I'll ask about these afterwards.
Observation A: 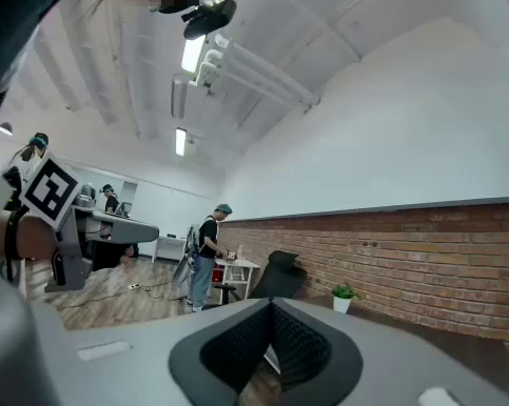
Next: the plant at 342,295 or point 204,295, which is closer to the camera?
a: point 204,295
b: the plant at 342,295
b
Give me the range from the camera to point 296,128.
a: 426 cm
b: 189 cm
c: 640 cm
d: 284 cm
b
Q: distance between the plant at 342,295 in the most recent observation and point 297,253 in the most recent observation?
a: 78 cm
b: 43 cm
a
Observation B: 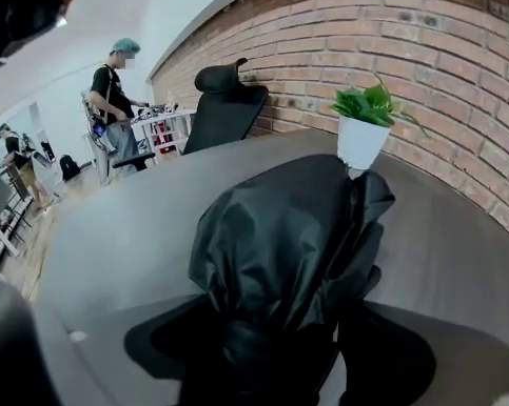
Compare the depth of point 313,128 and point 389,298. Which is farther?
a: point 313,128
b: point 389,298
a
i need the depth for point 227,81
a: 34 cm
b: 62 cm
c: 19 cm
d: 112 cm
b
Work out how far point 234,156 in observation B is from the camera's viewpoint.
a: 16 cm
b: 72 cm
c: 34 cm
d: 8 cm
c
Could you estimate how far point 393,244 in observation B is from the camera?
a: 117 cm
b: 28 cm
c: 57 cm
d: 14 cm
d
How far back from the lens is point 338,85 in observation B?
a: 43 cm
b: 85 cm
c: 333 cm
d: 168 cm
a
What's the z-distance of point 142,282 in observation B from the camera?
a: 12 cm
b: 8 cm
a
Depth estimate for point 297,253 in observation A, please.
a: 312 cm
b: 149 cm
b
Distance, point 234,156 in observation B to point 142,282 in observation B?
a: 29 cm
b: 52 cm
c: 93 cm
a
